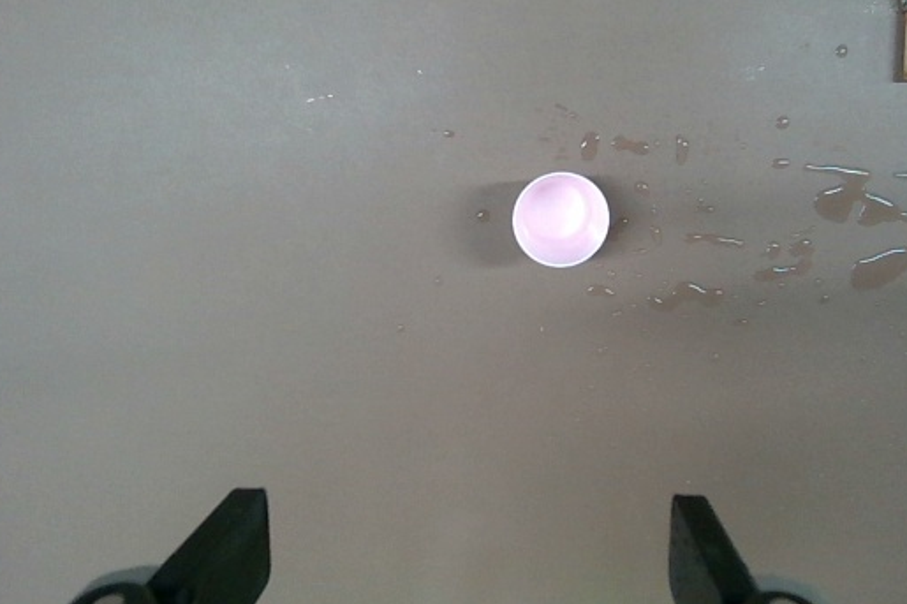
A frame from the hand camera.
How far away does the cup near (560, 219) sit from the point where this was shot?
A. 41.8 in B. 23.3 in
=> B
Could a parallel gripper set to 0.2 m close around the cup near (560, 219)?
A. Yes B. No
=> A
